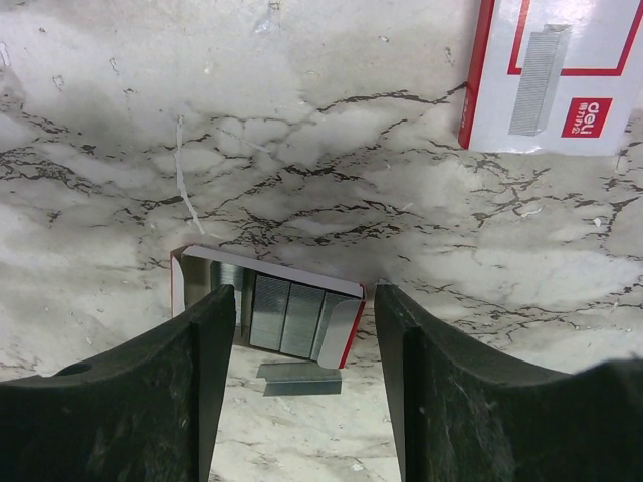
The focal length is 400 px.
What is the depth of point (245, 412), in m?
0.200
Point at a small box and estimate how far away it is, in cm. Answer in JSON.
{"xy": [295, 313], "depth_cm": 14.9}
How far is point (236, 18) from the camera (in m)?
0.108
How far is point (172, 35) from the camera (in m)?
0.112
